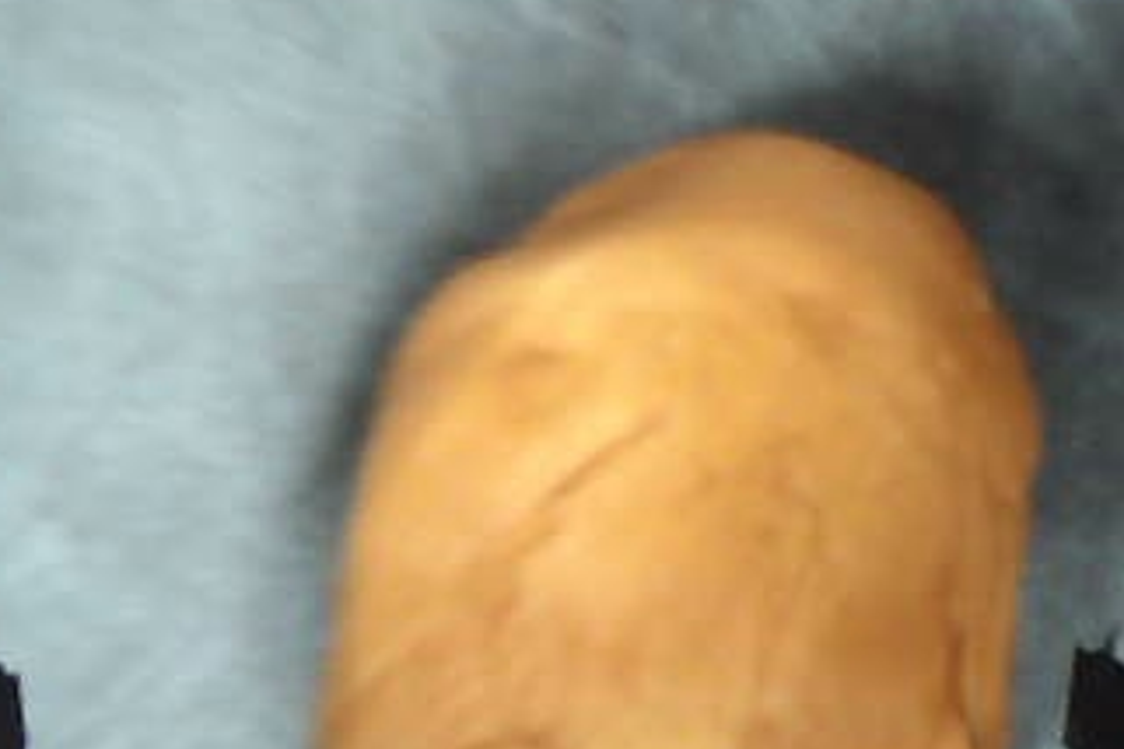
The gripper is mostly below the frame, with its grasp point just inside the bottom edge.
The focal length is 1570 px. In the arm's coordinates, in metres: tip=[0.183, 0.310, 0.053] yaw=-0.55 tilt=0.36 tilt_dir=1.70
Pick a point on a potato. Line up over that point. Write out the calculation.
Potato: at (670, 673)
Going straight down, the gripper lands at: (552, 713)
Error right in the picture ≈ 0.012 m
Error up in the picture ≈ 0.010 m
Picture right, in the arm's axes = (cos(yaw), sin(yaw)) = (cos(-0.55), sin(-0.55)) = (0.853, -0.523)
Picture up, in the arm's axes = (-sin(yaw), cos(yaw)) = (0.523, 0.853)
Move = error right × picture right + error up × picture up = 0.012 × (0.853, -0.523) + 0.010 × (0.523, 0.853) = (0.015, 0.002) m
New position = tip + move = (0.183, 0.310) + (0.015, 0.002) = (0.198, 0.312) m
Length of the move = √(0.015² + 0.002²) = 0.015 m
Already lined up (within 0.02 m)? 0.015 < 0.02, so yes
